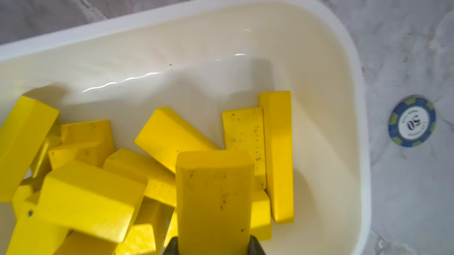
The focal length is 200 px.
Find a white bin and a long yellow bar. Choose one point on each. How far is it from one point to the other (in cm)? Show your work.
White bin: at (193, 56), depth ≈ 14.6 cm
Long yellow bar: at (215, 174), depth ≈ 7.4 cm
Gap in the image plane ≈ 6.9 cm
Depth gap = 14.6 - 7.4 = 7.2 cm
Straight-line distance = √(gap in the image plane² + depth gap²) = √(6.9² + 7.2²) = 10.0 cm
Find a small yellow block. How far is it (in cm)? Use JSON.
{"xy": [167, 136], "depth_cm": 13.2}
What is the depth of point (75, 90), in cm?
14.9
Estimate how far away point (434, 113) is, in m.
0.170
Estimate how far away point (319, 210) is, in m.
0.143
